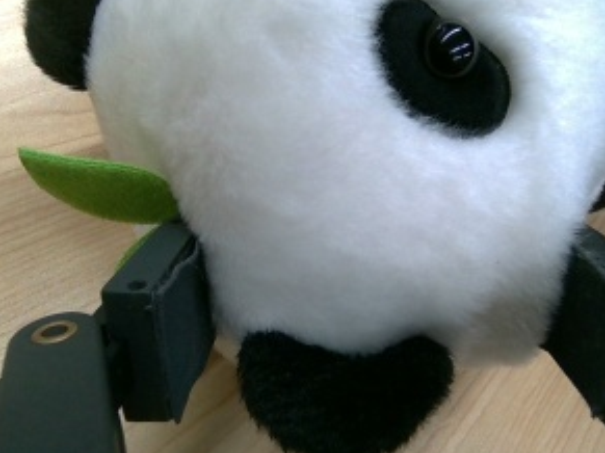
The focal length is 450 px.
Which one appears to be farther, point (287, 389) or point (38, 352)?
point (287, 389)

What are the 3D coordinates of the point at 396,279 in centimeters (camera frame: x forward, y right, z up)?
(8.6, 1.8, -1.0)

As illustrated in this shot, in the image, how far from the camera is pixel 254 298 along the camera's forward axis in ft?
0.315

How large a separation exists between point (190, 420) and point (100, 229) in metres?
0.064

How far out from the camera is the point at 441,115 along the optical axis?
81 millimetres

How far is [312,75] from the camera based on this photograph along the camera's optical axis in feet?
0.263

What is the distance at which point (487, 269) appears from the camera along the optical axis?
0.086 metres

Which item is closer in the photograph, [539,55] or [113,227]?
[539,55]

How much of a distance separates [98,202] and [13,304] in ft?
0.178

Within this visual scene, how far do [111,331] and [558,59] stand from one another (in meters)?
0.089

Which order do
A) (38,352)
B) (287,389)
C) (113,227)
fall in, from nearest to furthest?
(38,352) < (287,389) < (113,227)

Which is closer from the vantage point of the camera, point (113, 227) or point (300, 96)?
point (300, 96)

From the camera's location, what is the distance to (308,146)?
8.2cm

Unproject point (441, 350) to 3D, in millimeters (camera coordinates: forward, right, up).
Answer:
(91, 29, -25)

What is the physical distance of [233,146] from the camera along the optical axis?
0.284ft

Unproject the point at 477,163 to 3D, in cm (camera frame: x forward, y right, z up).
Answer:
(8.2, 3.2, 1.2)

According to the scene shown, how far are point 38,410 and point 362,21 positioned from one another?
0.075 meters

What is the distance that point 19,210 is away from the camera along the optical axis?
138 millimetres

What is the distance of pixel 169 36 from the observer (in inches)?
3.57

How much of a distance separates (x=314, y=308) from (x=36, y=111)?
12.8 cm

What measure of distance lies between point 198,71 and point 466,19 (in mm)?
51

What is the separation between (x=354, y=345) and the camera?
9.2 centimetres

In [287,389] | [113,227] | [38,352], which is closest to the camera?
[38,352]
